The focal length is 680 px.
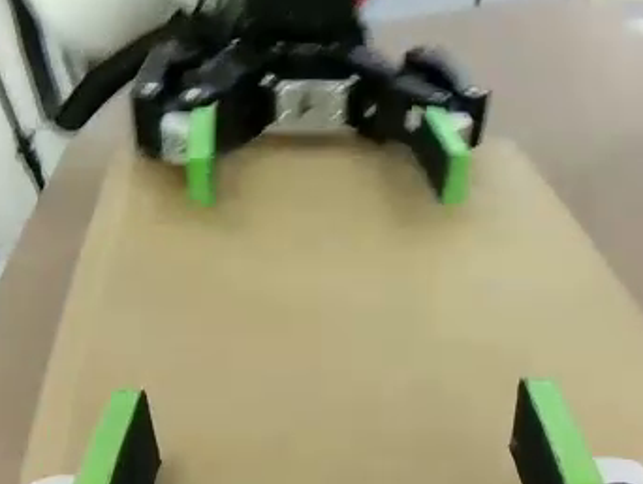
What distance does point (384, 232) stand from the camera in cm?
25.5

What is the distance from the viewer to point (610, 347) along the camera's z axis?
202 mm

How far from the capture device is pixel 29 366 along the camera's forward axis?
395mm

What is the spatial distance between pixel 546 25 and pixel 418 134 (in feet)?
1.567

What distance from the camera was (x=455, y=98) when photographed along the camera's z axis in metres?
0.285

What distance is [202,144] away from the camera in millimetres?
255

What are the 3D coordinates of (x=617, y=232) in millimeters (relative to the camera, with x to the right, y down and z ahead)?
(177, -4, 381)

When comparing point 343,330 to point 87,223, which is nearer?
point 343,330

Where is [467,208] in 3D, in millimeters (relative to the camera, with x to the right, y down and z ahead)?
(59, -13, 271)

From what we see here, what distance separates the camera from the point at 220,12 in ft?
1.134

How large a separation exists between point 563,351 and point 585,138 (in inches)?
12.46

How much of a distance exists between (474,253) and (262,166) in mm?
100

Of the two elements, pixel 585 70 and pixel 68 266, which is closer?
pixel 68 266

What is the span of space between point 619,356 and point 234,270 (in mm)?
131

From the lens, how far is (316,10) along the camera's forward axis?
12.00 inches

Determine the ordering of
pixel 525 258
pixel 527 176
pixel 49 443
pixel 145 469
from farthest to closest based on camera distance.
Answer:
pixel 527 176 > pixel 525 258 > pixel 49 443 > pixel 145 469

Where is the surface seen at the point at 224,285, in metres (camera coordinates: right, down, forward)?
(-0.032, 0.015, 0.226)

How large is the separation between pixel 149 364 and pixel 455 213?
0.135 metres

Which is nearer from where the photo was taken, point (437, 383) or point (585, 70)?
point (437, 383)

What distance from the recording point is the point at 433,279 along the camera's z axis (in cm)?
23.3

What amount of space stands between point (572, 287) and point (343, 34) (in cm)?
16.0

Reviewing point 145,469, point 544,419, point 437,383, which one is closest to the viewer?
point 544,419

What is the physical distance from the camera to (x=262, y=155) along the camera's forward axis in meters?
0.299
